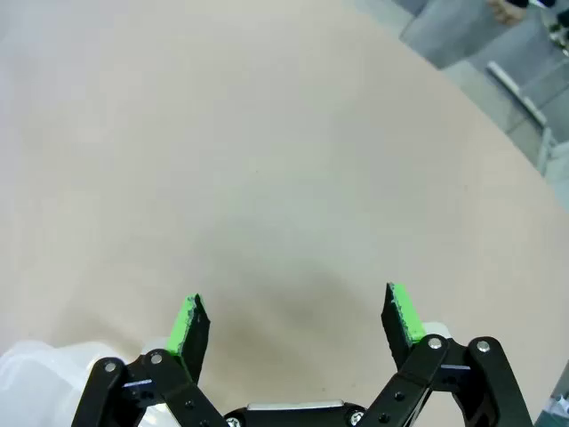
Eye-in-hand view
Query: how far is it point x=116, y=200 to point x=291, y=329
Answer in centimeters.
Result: About 17.2cm, straight-line.
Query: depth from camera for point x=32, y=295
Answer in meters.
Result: Its depth is about 0.214m.
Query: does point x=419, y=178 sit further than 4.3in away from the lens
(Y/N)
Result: Y
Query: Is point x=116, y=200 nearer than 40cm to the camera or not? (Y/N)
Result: Y
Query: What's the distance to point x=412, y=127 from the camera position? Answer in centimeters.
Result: Looks like 27.5cm.
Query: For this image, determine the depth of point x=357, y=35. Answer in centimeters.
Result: About 28.0cm.
